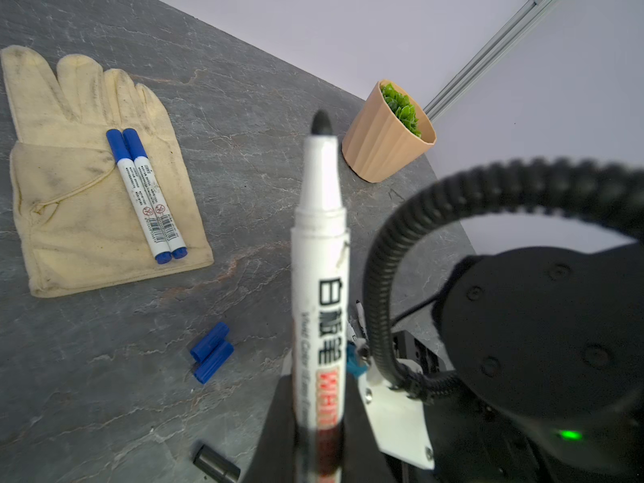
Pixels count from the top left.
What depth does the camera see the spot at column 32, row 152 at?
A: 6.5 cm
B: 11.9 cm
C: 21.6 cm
C
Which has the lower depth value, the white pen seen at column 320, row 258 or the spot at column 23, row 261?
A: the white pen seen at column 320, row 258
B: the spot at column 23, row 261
A
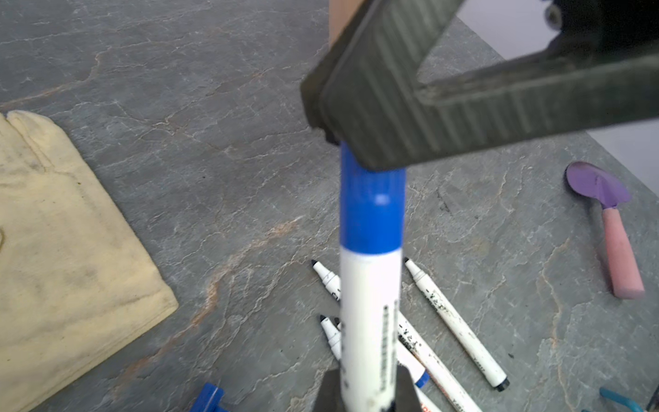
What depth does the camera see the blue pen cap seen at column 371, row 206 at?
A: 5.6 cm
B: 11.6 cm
A
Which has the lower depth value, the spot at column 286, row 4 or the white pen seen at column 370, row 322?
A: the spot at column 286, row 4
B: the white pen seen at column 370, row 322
B
